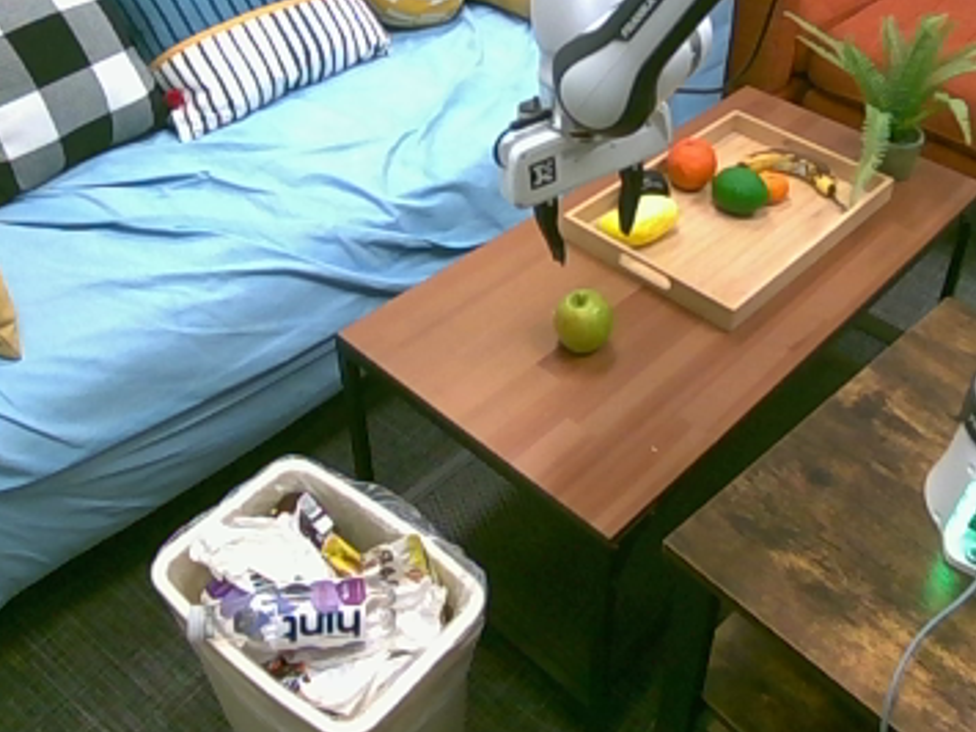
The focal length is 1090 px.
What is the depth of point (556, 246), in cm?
119.5
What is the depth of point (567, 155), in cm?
113.7
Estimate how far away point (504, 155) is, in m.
1.109
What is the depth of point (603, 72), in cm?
93.7
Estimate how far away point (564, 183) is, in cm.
114.9
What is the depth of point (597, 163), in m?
1.160
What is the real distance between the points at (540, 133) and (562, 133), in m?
0.023
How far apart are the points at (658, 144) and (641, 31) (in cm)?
29.9
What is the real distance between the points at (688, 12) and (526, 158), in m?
0.284
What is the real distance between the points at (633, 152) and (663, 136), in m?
0.040
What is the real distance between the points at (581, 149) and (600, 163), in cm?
3.1
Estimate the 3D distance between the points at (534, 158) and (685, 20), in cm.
27.8
